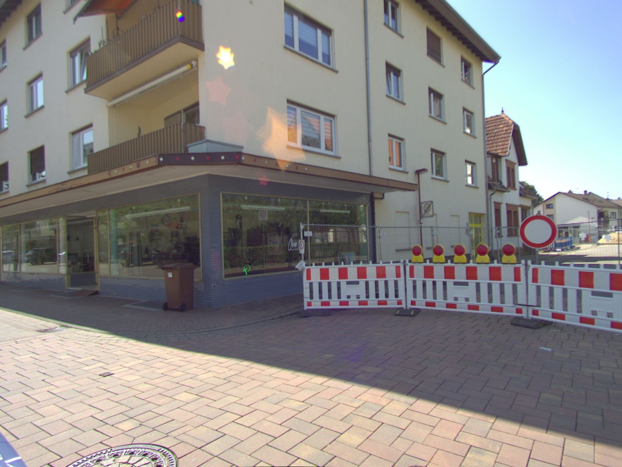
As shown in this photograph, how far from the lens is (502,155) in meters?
25.6

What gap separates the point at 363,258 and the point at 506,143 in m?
17.6

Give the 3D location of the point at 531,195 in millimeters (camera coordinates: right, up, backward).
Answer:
(16586, 2785, -30228)

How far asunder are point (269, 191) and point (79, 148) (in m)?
7.59

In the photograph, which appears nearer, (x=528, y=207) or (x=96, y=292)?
(x=96, y=292)

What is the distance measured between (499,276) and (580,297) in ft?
14.2

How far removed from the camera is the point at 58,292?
1357 centimetres

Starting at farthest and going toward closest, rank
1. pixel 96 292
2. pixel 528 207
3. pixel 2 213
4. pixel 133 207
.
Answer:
1. pixel 528 207
2. pixel 2 213
3. pixel 96 292
4. pixel 133 207

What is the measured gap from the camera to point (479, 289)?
1191cm

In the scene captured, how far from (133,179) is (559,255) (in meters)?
30.3

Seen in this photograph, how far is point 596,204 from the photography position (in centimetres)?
7547

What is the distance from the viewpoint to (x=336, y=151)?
13001 millimetres

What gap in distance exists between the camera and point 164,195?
33.2 ft

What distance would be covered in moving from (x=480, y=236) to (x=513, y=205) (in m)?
5.99

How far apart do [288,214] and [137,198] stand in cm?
668

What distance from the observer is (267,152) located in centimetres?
1057

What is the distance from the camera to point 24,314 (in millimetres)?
9200

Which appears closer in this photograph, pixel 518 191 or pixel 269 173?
pixel 269 173

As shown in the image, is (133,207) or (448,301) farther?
(133,207)

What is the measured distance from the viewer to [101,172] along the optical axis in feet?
29.8

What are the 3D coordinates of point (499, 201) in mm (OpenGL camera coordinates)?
(11999, 1973, -25477)

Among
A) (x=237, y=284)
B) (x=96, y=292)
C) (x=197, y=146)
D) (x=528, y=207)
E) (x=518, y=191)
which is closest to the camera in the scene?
(x=197, y=146)

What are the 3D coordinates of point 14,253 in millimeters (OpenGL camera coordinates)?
(-14285, -913, -17894)
